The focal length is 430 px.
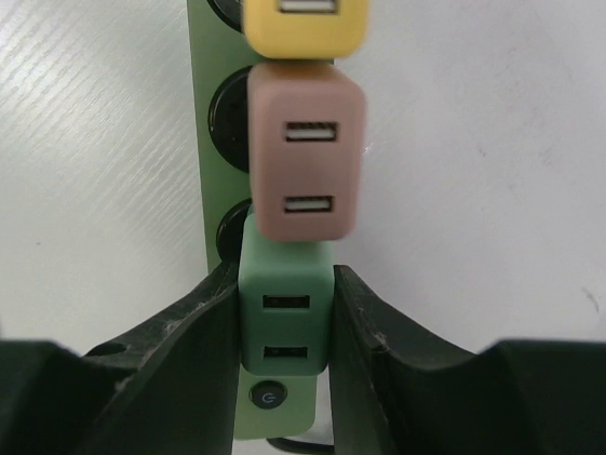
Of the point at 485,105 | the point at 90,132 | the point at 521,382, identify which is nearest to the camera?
the point at 521,382

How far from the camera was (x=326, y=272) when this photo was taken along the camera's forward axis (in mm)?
113

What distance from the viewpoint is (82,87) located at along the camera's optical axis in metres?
0.147

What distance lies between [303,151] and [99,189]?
10.7 centimetres

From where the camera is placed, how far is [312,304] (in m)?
0.116

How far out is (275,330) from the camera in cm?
11.9

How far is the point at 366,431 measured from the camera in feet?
0.247

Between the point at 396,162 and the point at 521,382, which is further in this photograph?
the point at 396,162

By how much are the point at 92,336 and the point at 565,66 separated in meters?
0.244

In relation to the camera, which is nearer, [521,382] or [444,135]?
[521,382]

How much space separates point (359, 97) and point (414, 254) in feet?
0.441

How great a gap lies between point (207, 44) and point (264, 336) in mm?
88

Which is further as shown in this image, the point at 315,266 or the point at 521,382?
the point at 315,266

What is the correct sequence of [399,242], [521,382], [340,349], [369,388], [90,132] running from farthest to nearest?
[399,242]
[90,132]
[340,349]
[369,388]
[521,382]

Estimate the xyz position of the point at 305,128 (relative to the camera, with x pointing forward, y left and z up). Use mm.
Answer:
(94, 0, 22)

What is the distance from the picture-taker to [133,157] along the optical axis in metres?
0.162

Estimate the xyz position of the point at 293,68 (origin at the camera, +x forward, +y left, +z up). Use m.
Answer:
(0.098, 0.002, 0.037)

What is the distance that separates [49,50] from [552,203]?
23.1cm

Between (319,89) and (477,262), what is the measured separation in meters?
0.166

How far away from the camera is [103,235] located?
174 millimetres

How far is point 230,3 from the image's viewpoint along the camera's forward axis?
120mm

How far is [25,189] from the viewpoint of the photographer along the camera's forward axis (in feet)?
0.522

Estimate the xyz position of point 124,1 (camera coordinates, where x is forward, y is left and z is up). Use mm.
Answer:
(138, 60, 76)
